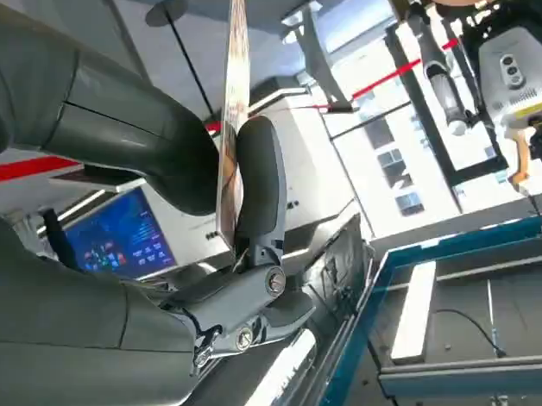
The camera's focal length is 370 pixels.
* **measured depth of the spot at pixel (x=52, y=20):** 106.4cm
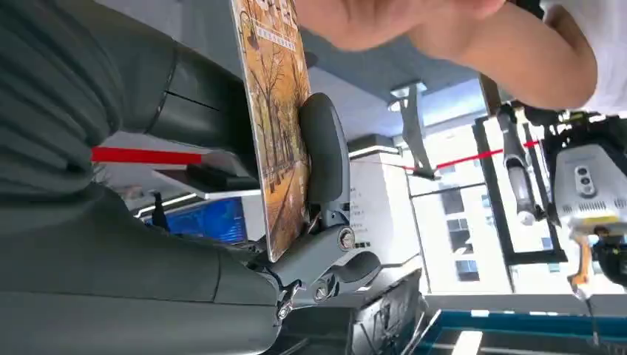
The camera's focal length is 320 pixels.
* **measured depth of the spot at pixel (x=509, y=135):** 164.0cm
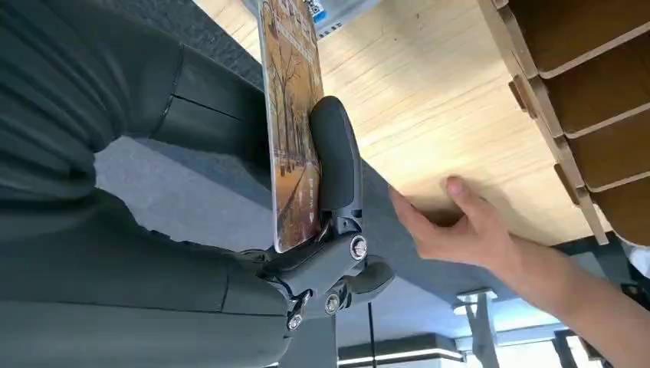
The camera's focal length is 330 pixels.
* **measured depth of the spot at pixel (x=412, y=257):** 245.4cm
